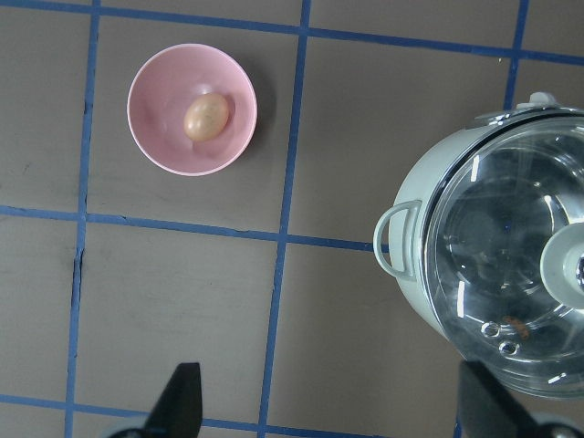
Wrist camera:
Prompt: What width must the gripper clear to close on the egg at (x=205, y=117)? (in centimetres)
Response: 4.4 cm

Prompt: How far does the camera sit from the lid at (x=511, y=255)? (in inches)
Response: 17.5 in

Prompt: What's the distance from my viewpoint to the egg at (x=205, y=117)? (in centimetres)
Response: 45.8 cm

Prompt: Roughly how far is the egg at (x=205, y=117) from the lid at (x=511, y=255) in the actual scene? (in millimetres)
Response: 358 mm

